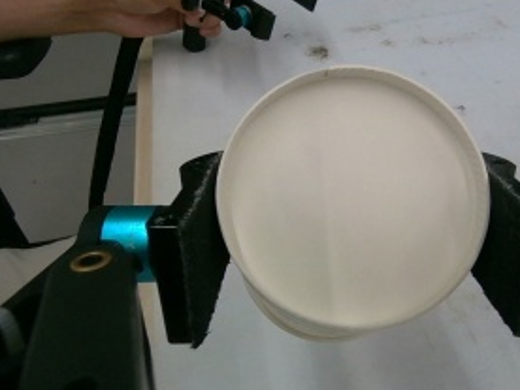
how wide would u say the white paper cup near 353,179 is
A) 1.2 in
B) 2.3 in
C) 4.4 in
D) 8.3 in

B)

